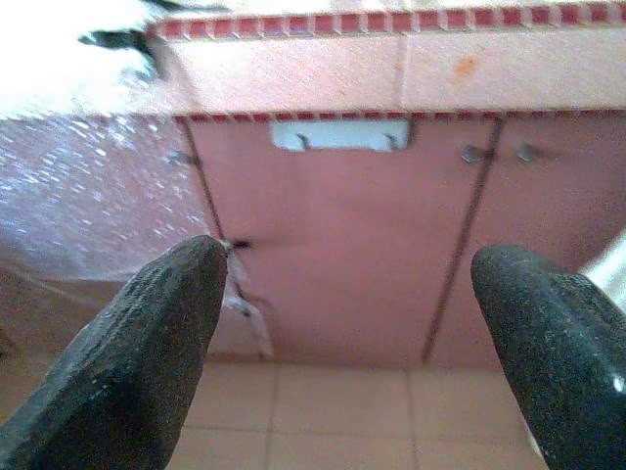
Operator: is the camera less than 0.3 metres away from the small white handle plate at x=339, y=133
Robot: No.
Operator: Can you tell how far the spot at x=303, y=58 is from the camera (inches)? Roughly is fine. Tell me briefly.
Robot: The spot at x=303, y=58 sits 13 inches from the camera.
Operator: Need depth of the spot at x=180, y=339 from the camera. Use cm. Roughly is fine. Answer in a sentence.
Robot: From where the picture was taken, the spot at x=180, y=339 is about 7 centimetres away.
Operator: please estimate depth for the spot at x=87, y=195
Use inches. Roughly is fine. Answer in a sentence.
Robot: The z-distance from the camera to the spot at x=87, y=195 is 17 inches.
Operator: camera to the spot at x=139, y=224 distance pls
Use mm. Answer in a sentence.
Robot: Along the camera's viewing axis, the spot at x=139, y=224 is 470 millimetres out.
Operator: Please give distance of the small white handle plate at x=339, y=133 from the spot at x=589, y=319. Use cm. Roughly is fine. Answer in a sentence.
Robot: The small white handle plate at x=339, y=133 and the spot at x=589, y=319 sit about 39 centimetres from each other.
